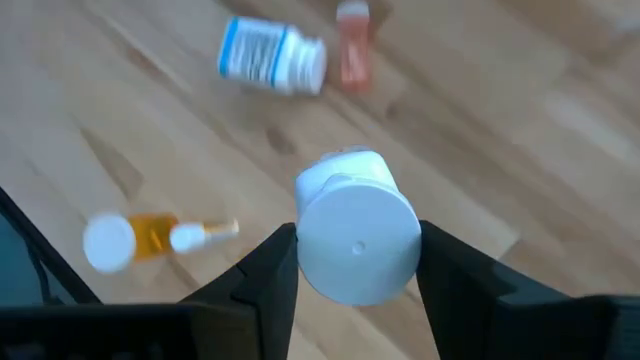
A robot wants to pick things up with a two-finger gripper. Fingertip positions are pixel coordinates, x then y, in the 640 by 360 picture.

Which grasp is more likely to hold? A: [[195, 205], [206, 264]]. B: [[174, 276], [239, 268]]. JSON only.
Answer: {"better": "A", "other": "misses"}

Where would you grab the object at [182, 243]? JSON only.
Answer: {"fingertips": [[199, 210], [208, 257]]}

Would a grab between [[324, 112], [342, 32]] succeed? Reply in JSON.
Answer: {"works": false, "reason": "slips"}

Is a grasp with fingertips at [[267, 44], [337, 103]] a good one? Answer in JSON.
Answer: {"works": false, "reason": "finger_hits_object"}

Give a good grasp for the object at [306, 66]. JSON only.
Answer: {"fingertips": [[260, 107], [284, 22]]}

